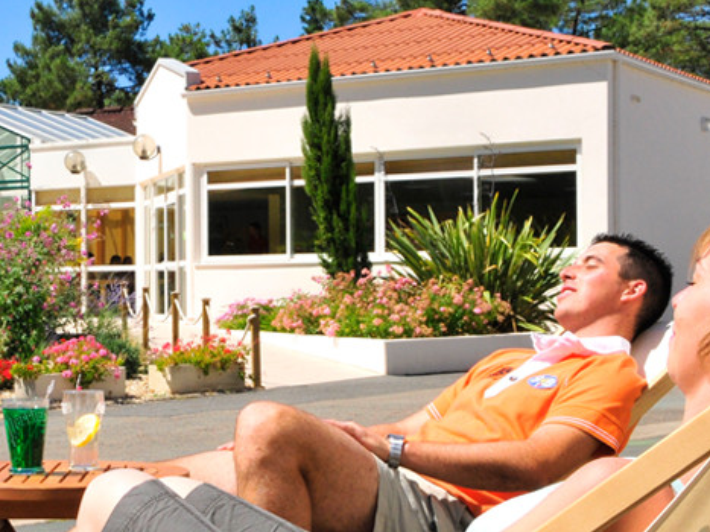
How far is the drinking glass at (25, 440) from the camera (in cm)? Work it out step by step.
Endpoints: (25, 398), (25, 474)
True span ≈ 19.5 cm
Span in the image = 474 - 398 = 76 px
Focal length ≈ 1260 px
Distance from the camera = focal length * true span / span in the image = 1260 * 19.5 / 76 = 323.3 cm
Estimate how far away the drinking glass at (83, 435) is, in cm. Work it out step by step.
Endpoints: (83, 389), (83, 470)
True span ≈ 21.1 cm
Span in the image = 470 - 389 = 81 px
Distance from the camera = focal length * true span / span in the image = 1260 * 21.1 / 81 = 328.2 cm
